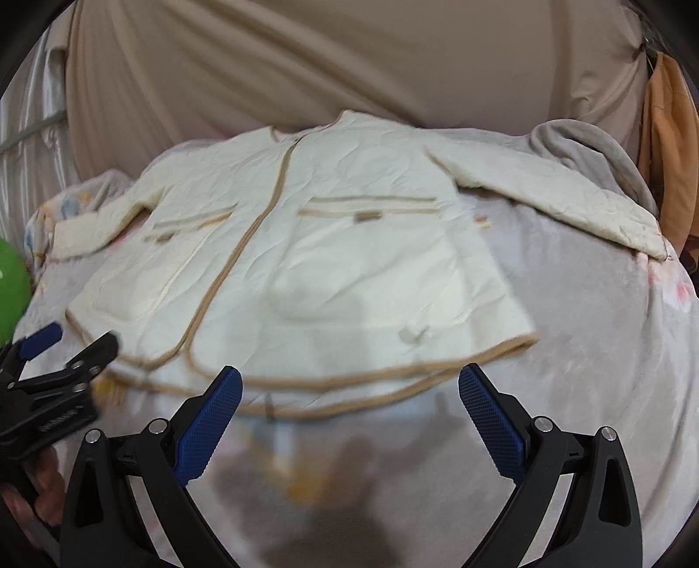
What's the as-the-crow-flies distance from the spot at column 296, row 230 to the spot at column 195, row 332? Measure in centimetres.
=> As the crow flies, the spot at column 296, row 230 to the spot at column 195, row 332 is 15.9 cm.
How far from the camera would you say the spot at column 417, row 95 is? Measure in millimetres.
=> The spot at column 417, row 95 sits 460 mm from the camera.
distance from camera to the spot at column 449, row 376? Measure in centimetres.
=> Measured from the camera, the spot at column 449, row 376 is 17.4 cm away.
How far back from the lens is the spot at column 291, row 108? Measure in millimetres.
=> Looking through the camera, the spot at column 291, row 108 is about 493 mm away.
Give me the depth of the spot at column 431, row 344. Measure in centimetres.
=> Seen from the camera, the spot at column 431, row 344 lies at a depth of 18.4 cm.
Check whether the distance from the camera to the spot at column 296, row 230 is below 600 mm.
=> yes
